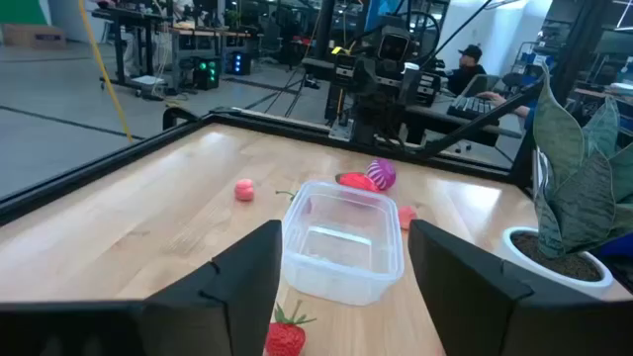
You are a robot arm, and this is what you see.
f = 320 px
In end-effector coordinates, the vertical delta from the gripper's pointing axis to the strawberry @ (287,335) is 13.7 centimeters down.
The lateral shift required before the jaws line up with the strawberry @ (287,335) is 3.4 centimeters to the left.
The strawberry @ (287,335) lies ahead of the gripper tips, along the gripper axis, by 9.1 centimeters.
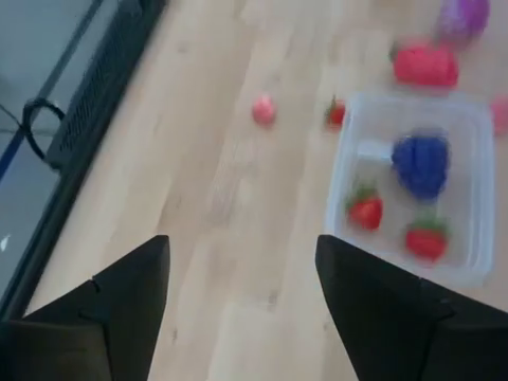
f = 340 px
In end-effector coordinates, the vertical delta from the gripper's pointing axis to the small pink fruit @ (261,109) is 1.3 centimeters up.
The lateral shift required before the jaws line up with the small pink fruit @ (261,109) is 4.3 centimeters to the right.
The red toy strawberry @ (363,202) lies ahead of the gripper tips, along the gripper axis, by 19.5 centimeters.
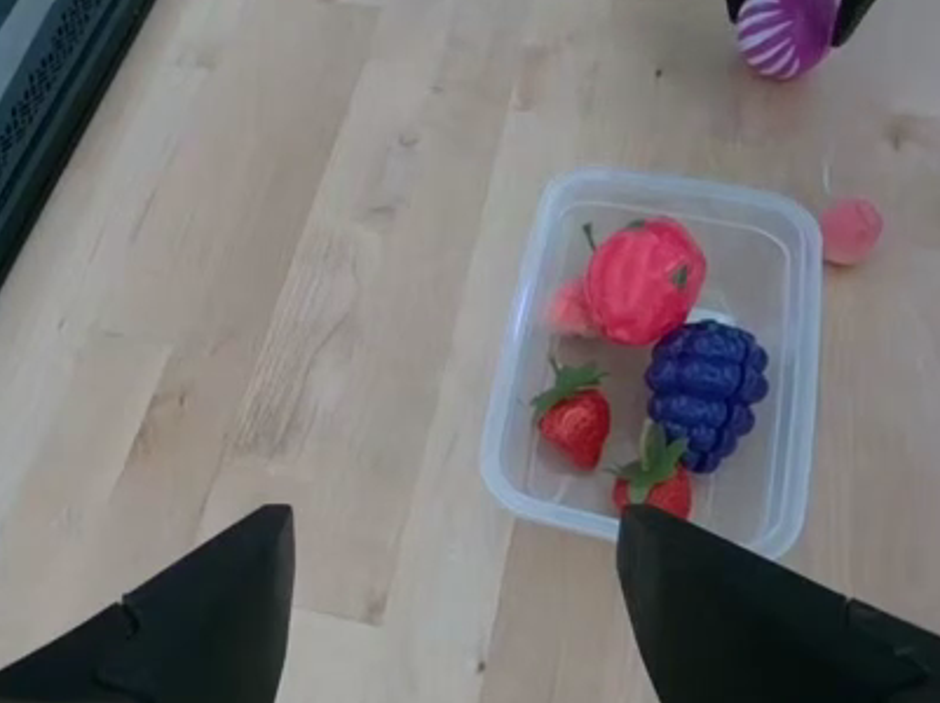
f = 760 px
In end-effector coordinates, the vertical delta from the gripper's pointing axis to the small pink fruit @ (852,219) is 2.0 centimeters up.
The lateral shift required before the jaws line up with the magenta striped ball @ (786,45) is 20.1 centimeters to the right.
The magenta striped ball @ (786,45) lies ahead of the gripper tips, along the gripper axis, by 35.4 centimeters.
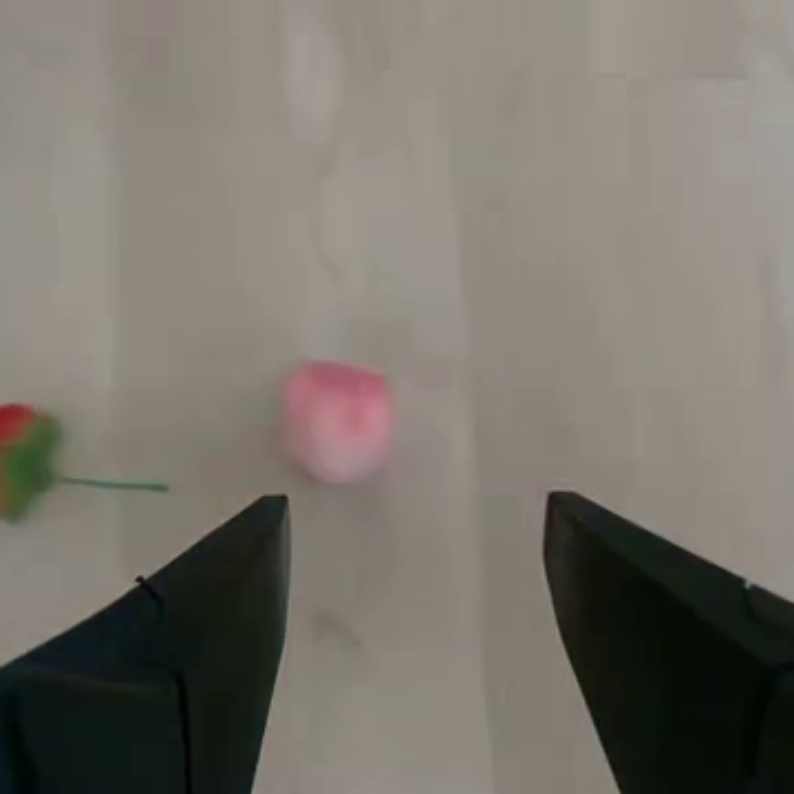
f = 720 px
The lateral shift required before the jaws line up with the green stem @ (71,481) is 8.0 centimeters to the left.
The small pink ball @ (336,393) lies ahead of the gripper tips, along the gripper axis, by 6.5 centimeters.
